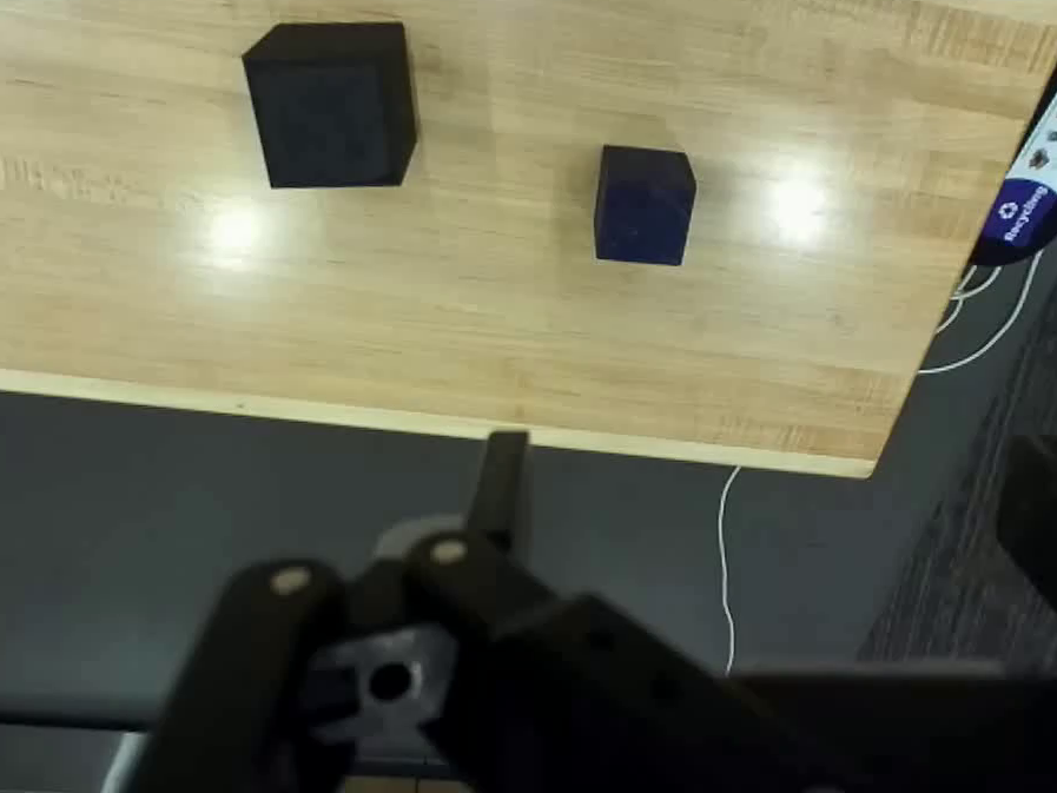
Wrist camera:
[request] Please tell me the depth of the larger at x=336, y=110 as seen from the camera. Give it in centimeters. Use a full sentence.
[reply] In camera coordinates, the larger at x=336, y=110 has a depth of 41.7 centimeters.
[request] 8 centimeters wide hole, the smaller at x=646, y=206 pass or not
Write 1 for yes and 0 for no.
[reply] 1
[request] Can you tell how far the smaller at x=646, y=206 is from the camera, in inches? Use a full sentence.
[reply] The smaller at x=646, y=206 sits 18.4 inches from the camera.
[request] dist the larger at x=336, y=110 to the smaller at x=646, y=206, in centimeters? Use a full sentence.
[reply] In the real scene, the larger at x=336, y=110 and the smaller at x=646, y=206 are separated by 16.4 centimeters, point to point.
